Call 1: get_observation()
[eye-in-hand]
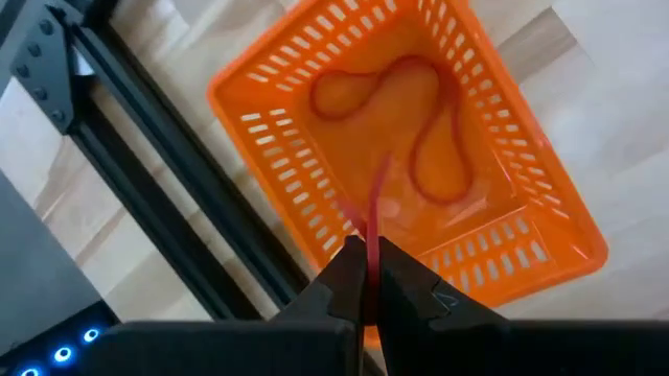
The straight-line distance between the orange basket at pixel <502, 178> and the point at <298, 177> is 0.109m.
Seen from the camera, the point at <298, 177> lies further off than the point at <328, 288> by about 0.112m.
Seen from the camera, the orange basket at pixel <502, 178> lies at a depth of 0.181m.
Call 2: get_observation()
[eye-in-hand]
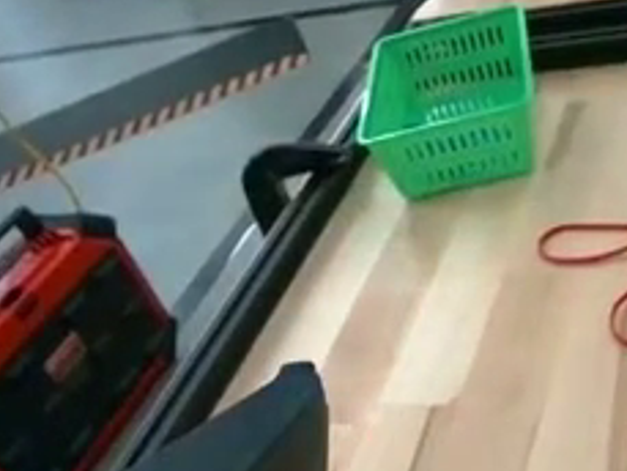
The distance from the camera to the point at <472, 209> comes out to 0.548m.
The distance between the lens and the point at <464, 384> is 0.434m.
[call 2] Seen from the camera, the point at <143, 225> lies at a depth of 2.535m.
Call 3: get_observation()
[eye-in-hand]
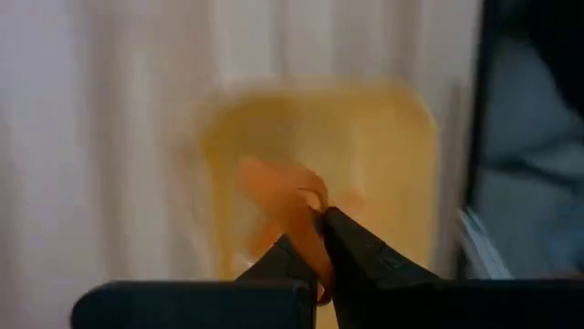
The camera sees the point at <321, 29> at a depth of 0.231m.
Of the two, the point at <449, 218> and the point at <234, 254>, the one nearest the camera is the point at <234, 254>.
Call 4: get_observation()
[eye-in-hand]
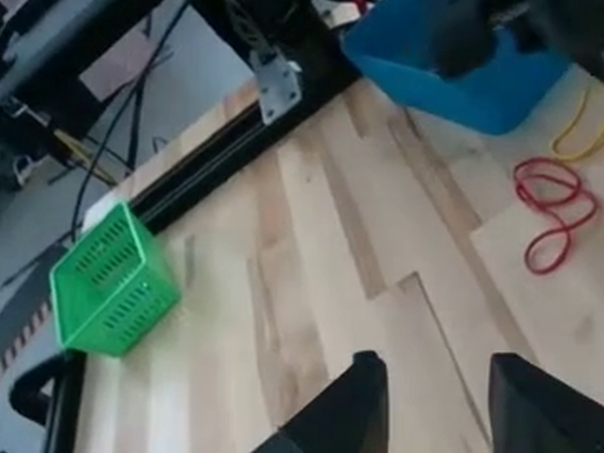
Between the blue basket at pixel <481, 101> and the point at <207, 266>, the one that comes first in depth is the blue basket at pixel <481, 101>.
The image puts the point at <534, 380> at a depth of 0.089m.
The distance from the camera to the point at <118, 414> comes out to 0.557m.
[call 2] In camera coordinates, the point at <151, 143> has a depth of 2.969m.
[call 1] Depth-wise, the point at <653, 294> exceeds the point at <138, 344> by 0.140m.
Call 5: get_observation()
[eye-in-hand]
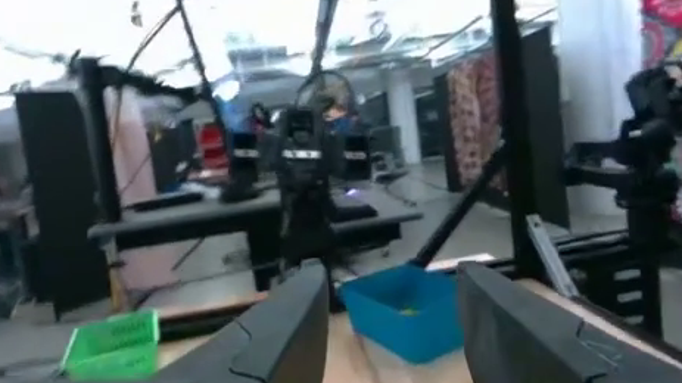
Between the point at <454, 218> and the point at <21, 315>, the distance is 4.271m.
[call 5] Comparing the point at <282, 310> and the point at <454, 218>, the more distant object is the point at <454, 218>.
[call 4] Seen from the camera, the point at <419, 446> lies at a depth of 0.340m.
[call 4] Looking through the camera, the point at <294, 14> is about 0.597m away.
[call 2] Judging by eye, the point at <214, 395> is 0.496m from the camera.
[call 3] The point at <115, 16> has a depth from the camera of 0.195m.
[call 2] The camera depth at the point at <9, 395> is 1.627m.
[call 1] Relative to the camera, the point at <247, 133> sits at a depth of 0.166m.
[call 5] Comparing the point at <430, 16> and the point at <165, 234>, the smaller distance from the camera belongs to the point at <165, 234>.
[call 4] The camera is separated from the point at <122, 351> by 0.604m.
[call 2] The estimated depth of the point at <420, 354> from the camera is 0.464m.
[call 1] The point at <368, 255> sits 0.092m from the camera.
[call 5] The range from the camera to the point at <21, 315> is 3.876m.
